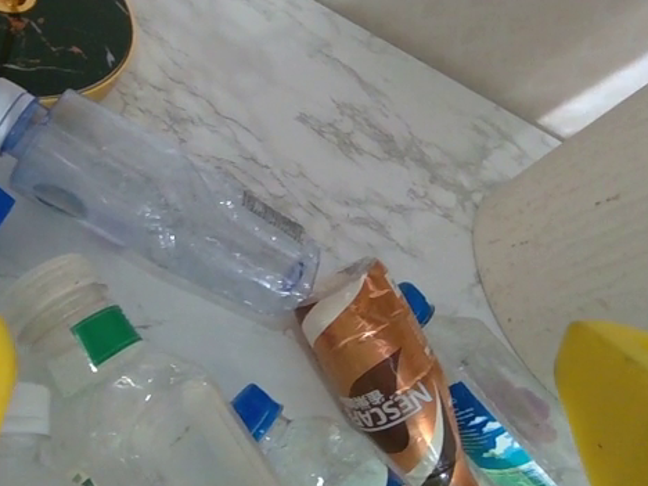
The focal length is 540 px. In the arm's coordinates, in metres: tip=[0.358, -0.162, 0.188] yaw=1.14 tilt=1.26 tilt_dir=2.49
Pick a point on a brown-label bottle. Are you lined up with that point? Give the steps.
Brown-label bottle: pixel (385, 388)
Where the gripper would land if it went straight down: (63, 466)
Error right in the image ~ 0.146 m
Error up in the image ~ 0.052 m
Image right, in the arm's axes = (cos(yaw), sin(yaw)) = (cos(1.14), sin(1.14)) = (0.418, 0.909)
Image up, in the arm's axes = (-sin(yaw), cos(yaw)) = (-0.909, 0.418)
Move = error right * image right + error up * image up = 0.146 * (0.418, 0.909) + 0.052 * (-0.909, 0.418) = (0.014, 0.154) m
Target = tip + move = (0.358, -0.162) + (0.014, 0.154) = (0.372, -0.008) m
Distance to move = sqrt(0.014**2 + 0.154**2) = 0.155 m
Lined up (within 0.02 m)? 0.155 >= 0.02, so no
